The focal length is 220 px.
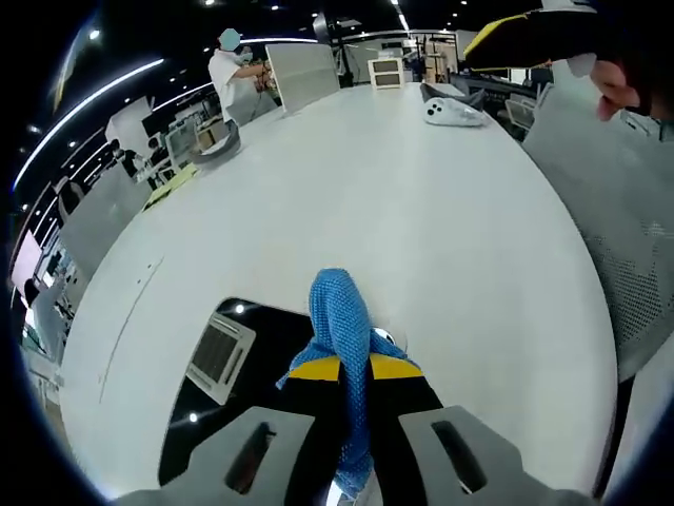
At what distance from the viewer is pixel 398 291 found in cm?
16.3

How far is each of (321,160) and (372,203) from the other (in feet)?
0.549

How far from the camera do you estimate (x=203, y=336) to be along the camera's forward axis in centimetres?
16.0

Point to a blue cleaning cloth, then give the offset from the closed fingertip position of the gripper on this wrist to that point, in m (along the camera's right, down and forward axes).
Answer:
[339,311], offset (-0.003, -0.022, -0.009)

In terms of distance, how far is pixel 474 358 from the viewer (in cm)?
11.7

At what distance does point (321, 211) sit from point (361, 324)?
6.56 inches

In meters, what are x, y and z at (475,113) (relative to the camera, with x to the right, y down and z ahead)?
(0.275, -0.315, 0.353)

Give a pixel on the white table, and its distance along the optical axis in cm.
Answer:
(421, 211), 21.7 cm

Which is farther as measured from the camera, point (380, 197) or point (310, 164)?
point (310, 164)

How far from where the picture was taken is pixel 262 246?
9.03 inches

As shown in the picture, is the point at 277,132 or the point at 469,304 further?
the point at 277,132

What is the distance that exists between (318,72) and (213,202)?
3.685 feet

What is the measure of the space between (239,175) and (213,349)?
37.5cm

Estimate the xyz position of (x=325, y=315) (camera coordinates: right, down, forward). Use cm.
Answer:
(-1.3, 3.3, 12.3)

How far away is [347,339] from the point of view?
10.4 cm

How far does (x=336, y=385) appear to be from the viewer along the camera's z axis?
78 millimetres

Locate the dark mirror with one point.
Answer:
(226, 364)

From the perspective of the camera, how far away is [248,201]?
30.9 centimetres

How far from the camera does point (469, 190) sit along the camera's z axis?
0.744 feet

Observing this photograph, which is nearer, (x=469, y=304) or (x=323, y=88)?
(x=469, y=304)
